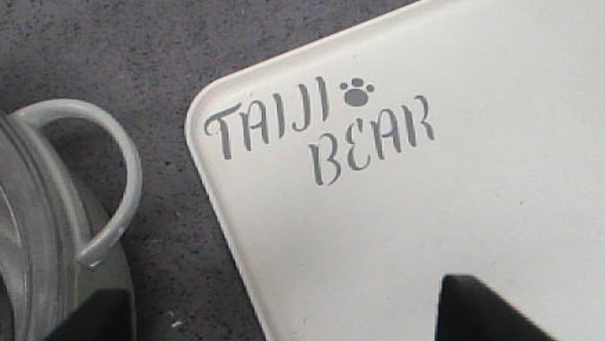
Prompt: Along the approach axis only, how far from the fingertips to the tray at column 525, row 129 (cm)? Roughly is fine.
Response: Approx. 28 centimeters.

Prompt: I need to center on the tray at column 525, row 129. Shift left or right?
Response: It's right for the tray at column 525, row 129.

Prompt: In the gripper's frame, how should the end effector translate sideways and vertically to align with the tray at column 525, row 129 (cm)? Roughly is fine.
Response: It's 15 centimeters right and 6 centimeters down in the gripper's frame.

